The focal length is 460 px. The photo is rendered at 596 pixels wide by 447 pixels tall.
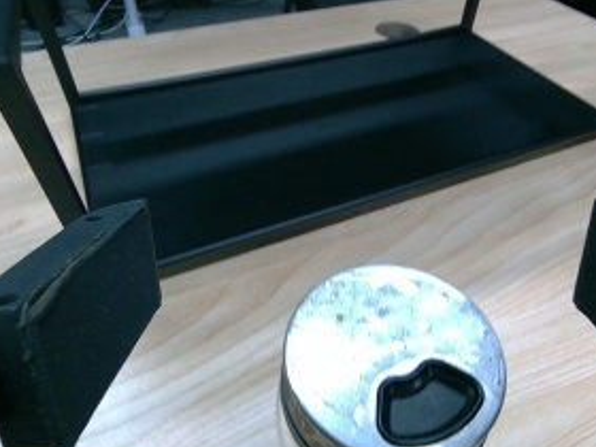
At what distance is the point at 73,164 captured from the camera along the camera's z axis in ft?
1.061

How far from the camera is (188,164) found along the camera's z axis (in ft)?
1.037

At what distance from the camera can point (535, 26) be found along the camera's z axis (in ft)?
1.760

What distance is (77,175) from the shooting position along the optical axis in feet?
1.034

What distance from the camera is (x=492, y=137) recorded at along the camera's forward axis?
339 mm

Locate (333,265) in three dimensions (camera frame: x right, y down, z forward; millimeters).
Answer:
(20, 23, 262)

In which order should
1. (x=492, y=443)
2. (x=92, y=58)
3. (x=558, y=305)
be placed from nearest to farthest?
1. (x=492, y=443)
2. (x=558, y=305)
3. (x=92, y=58)

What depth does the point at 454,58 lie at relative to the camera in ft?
1.420

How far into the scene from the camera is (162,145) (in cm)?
33.3

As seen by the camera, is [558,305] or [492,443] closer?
[492,443]

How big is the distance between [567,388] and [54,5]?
2532mm

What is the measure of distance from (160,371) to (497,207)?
0.223m

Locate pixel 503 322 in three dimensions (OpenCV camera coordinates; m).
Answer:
(0.107, 0.051, 0.233)

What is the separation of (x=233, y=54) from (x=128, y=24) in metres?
1.857

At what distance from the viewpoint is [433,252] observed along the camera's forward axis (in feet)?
0.879

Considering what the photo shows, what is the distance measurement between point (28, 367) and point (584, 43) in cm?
61.6

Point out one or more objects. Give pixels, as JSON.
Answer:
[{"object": "metal lid", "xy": [394, 362]}]

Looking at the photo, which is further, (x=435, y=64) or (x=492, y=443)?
(x=435, y=64)
